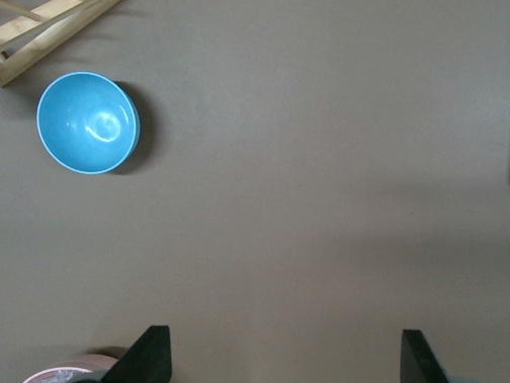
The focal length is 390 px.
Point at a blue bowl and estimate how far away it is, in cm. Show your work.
Location: (88, 120)
Opposite edges: (53, 156), (120, 89)
Apparent size = √((120 − 53)² + (156 − 89)²) = 95 px
Physical size ≈ 13.2 cm
Depth = focal length × physical size ÷ apparent size = 390 × 13.2 ÷ 95 = 54.2 cm
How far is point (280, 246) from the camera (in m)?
0.602
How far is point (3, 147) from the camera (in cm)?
57.9
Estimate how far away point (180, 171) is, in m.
0.584
